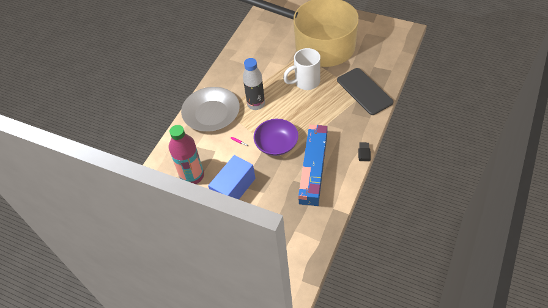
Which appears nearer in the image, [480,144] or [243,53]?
[243,53]

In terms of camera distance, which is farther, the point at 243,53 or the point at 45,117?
the point at 45,117

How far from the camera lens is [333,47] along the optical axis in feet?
4.48

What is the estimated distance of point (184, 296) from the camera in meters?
0.91

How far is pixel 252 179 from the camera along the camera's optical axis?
1214 mm

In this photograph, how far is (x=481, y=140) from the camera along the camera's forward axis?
2.37 meters

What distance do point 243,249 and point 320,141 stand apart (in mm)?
639

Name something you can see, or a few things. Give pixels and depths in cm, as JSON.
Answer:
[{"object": "mug", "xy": [303, 73], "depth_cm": 132.9}, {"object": "bowl", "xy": [276, 137], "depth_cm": 128.9}, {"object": "block", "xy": [233, 178], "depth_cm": 116.2}, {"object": "plate", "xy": [210, 109], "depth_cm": 135.6}]

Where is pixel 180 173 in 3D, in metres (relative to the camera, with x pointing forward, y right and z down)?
(1.196, -0.211, 0.043)

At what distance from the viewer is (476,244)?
1405 millimetres

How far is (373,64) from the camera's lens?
141.6 cm

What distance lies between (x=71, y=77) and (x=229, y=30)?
0.86 meters

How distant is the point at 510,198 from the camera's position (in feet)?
3.56

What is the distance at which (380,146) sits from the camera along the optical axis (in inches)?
93.96

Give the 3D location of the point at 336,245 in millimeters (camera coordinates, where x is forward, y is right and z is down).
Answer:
(1116, 130, 192)

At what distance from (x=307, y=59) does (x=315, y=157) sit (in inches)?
11.95

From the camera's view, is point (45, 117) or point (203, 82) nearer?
point (203, 82)

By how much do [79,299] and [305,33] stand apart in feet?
4.43
